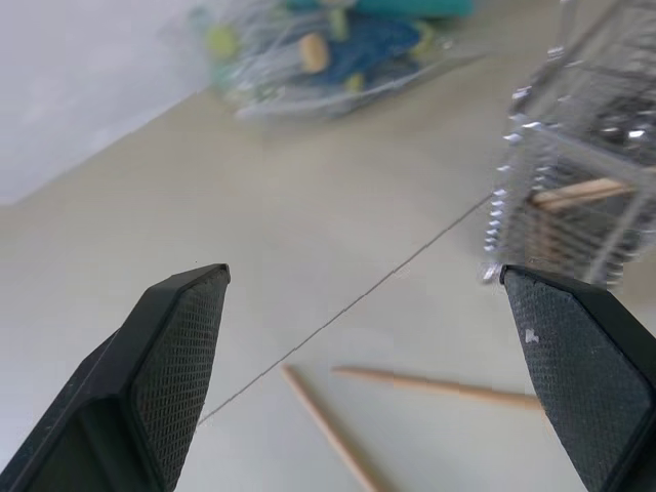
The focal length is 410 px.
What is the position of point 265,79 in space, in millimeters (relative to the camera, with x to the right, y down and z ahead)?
(-62, -168, 404)

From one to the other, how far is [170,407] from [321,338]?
23.4 cm

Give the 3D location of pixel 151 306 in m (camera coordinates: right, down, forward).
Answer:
(-0.031, 0.011, 0.072)

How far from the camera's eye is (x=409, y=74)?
43.8 cm

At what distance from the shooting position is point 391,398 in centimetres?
26.0

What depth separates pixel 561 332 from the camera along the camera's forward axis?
0.08 metres

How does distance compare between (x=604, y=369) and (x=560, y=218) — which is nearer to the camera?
(x=604, y=369)

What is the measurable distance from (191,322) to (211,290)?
0.043ft

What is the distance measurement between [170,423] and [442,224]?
29.5cm

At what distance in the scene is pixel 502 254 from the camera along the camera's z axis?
267mm

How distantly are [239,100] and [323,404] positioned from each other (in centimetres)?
30.4

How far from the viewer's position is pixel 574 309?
0.07 metres

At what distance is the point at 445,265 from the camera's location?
0.31m

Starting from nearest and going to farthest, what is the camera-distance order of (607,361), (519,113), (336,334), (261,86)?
1. (607,361)
2. (519,113)
3. (336,334)
4. (261,86)

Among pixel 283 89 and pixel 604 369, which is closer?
pixel 604 369

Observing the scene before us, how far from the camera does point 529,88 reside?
18.9 cm

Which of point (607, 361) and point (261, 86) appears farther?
point (261, 86)

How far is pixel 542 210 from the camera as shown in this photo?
8.71 inches

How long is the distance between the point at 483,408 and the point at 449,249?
12.1 cm

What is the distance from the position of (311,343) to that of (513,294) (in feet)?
0.70

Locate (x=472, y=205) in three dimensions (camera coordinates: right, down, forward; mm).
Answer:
(120, -35, 336)

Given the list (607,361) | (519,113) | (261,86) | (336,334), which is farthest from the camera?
(261,86)

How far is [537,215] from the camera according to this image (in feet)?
0.74
